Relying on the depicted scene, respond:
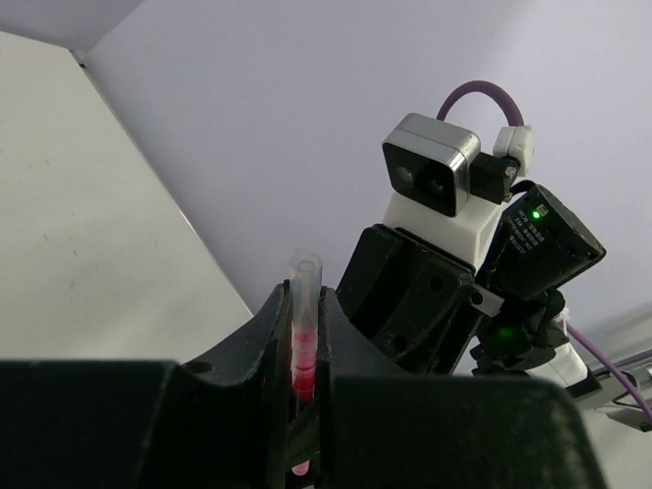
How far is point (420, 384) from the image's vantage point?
1.32 inches

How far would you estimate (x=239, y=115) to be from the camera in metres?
0.741

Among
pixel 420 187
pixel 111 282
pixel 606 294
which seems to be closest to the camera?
pixel 420 187

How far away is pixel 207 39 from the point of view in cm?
70.9

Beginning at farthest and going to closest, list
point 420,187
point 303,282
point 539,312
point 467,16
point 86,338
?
point 467,16, point 86,338, point 539,312, point 420,187, point 303,282

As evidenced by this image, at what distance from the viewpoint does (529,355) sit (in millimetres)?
291

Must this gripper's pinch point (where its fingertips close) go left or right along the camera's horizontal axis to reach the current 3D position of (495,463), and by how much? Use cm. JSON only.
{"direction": "right", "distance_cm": 1.9}

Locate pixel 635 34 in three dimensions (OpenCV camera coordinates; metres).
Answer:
(0.504, -0.346, 0.642)

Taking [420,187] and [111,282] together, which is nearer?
[420,187]

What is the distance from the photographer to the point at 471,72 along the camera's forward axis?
2.234 ft

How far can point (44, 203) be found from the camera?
0.479m

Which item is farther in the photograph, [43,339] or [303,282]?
[43,339]

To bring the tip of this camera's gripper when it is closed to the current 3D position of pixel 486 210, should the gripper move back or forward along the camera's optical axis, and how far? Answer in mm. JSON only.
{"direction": "forward", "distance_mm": 47}

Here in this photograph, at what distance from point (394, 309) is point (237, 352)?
0.132 metres

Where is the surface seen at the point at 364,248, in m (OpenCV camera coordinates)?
(0.020, 0.000, 0.206)

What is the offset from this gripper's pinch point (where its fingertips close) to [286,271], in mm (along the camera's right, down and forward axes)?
(-73, 33, 689)

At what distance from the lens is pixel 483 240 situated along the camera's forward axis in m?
0.200

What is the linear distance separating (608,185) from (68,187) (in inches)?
34.42

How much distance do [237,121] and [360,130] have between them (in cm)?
22.9

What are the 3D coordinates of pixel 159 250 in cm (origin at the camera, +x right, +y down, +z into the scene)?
(-26.3, 0.5, 63.2)

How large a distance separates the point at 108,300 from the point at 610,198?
836 mm

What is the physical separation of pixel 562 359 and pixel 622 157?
48.3cm

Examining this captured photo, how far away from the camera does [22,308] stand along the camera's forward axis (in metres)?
0.393

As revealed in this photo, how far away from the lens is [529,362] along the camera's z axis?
29.7 cm

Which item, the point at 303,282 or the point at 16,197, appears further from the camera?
the point at 16,197

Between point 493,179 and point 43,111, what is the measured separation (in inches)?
24.56

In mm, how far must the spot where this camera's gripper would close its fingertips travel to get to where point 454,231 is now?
92
